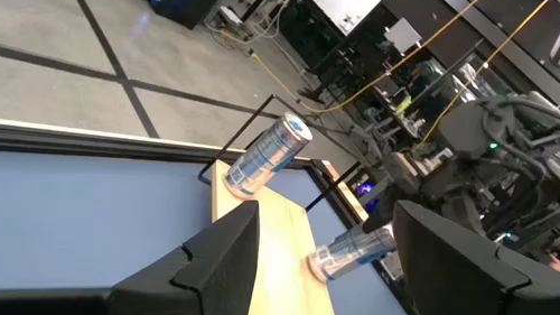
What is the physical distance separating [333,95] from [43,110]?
2.699 meters

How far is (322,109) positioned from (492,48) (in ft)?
5.353

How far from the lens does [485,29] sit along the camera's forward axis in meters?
3.115

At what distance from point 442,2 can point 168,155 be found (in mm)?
3474

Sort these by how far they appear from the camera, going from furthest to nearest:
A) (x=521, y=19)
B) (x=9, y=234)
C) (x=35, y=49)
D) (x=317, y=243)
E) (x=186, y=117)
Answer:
(x=521, y=19)
(x=186, y=117)
(x=35, y=49)
(x=317, y=243)
(x=9, y=234)

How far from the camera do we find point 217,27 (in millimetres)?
3640

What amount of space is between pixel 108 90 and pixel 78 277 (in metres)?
1.772

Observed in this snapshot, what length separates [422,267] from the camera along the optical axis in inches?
3.37

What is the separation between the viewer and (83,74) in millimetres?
1850

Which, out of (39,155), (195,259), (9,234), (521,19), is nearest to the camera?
(195,259)

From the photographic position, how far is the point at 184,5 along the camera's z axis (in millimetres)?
2920

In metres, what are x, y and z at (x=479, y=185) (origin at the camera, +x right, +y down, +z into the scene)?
(0.240, 0.034, 0.428)

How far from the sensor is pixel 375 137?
3.540 metres

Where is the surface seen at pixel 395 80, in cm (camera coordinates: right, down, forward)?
(110.1, -73.3, 341.4)

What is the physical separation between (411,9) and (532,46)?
1.071m

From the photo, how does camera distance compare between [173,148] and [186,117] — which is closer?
[173,148]

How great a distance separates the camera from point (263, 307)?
0.410 metres

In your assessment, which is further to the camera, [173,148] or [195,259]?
[173,148]

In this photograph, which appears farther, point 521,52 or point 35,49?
point 521,52

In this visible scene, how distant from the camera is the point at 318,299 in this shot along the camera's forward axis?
496 millimetres

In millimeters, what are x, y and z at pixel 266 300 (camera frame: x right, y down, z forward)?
(-16, 165, 420)

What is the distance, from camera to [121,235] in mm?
384

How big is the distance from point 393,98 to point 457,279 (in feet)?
11.707
